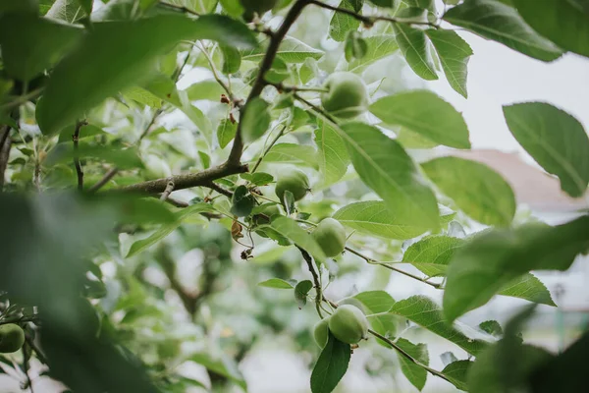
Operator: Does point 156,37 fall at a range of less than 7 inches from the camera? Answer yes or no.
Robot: No
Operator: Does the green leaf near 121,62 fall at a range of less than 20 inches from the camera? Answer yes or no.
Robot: Yes
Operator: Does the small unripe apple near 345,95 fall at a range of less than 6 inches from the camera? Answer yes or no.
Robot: No
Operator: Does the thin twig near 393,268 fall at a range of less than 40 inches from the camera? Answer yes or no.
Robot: Yes
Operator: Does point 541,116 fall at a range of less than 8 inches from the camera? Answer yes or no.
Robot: No
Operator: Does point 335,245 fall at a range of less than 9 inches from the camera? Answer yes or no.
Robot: No
